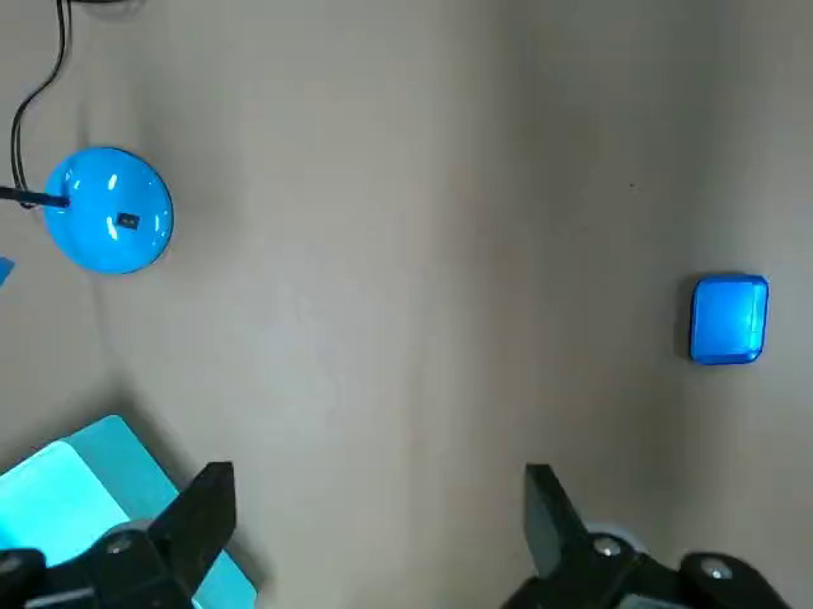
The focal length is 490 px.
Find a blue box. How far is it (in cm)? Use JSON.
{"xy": [729, 303], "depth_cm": 55.6}
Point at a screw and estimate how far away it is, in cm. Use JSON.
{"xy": [713, 567], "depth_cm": 8.9}
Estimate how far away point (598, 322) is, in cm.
59.2
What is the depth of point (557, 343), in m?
0.595
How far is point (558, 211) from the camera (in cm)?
56.8
